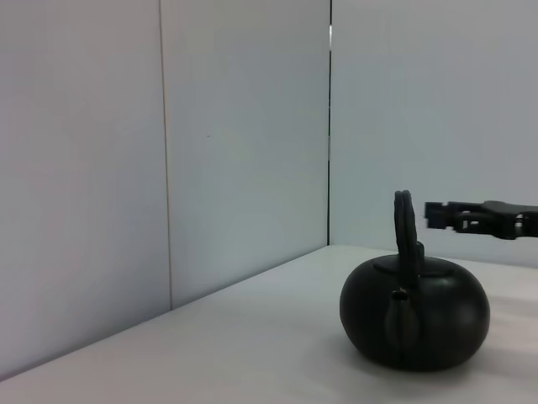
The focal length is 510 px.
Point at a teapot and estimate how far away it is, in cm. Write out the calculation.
Location: (414, 316)
Edges: (350, 339), (450, 261)
Apparent size = sqrt((450 - 350)^2 + (339 - 261)^2) = 127 px
True size: about 11.4 cm
Depth = focal length * true size / apparent size = 510 * 11.4 / 127 = 45.8 cm
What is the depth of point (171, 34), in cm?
59.4
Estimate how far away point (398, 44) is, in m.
0.843
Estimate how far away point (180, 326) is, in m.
0.577
